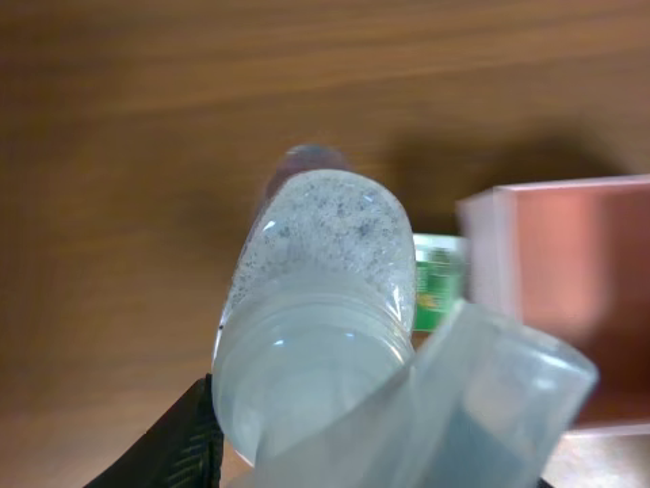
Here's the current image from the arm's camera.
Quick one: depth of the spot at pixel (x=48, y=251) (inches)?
16.5 inches or so.
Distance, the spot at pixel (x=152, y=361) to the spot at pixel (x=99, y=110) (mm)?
roughly 249 millimetres
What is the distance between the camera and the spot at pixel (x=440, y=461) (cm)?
Roughly 7.1 centimetres.
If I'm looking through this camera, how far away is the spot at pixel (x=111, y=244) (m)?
Around 0.421 metres.
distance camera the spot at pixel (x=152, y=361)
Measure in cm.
Its depth is about 41.7 centimetres.
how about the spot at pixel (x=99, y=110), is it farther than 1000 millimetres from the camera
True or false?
false
